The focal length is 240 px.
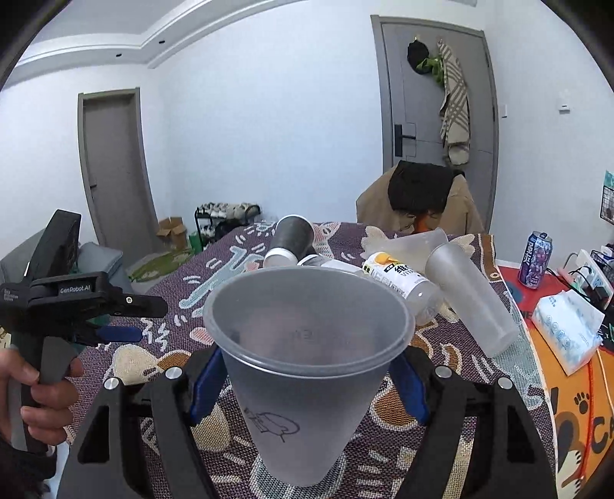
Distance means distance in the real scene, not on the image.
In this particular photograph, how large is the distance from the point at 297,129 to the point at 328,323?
1.815m

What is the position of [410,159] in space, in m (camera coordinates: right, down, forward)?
(0.725, -0.726, 1.431)

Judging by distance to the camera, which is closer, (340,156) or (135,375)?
(135,375)

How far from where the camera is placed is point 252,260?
0.508 m

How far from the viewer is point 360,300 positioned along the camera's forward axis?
110 mm

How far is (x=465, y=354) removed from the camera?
0.237 m

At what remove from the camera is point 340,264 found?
34.4cm

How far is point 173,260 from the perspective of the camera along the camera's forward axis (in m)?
2.282

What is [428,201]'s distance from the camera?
32.69 inches

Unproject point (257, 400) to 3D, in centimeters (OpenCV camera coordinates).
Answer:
(-1.8, 5.1, 7.5)

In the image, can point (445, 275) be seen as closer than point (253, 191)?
Yes

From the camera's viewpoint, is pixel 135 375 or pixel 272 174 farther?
pixel 272 174

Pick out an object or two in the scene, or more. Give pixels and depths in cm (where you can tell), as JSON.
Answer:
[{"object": "tissue pack", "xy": [568, 330]}, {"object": "frosted translucent plastic cup", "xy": [307, 369]}, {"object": "patterned woven tablecloth", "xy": [184, 292], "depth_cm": 39.5}, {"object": "can", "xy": [535, 259]}]

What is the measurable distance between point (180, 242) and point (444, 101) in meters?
2.804

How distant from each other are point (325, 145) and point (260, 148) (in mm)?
548

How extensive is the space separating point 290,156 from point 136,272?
2052mm

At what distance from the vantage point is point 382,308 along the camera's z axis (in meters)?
0.101

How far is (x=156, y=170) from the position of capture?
213.0cm
